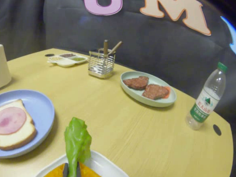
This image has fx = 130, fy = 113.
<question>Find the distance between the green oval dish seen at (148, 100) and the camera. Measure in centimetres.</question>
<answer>Approximately 36.6 centimetres.</answer>
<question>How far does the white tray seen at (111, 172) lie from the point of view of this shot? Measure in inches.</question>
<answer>Approximately 7.0 inches.</answer>
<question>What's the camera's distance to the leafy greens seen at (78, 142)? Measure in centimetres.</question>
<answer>Approximately 13.1 centimetres.</answer>
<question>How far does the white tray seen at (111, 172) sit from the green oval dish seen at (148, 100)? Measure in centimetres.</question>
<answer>Approximately 24.1 centimetres.</answer>
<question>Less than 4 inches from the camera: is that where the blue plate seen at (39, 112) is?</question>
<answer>No.</answer>
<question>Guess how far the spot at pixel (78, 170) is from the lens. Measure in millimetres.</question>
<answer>Approximately 100 millimetres.</answer>
